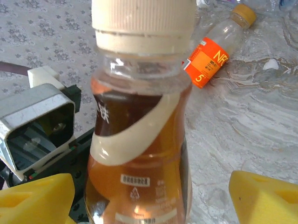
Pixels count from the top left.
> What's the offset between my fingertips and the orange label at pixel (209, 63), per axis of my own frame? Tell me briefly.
I'd say 0.105m right, 0.014m up and 0.252m forward.
